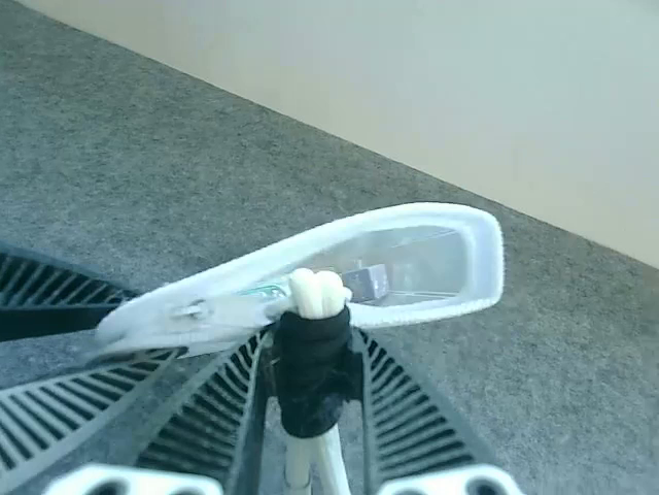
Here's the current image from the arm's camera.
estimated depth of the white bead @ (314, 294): 119 mm
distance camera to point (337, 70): 453 mm
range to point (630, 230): 467 mm
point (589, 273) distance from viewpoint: 449 mm
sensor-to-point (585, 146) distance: 428 mm
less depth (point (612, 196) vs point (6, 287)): point (6, 287)
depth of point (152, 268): 328 mm
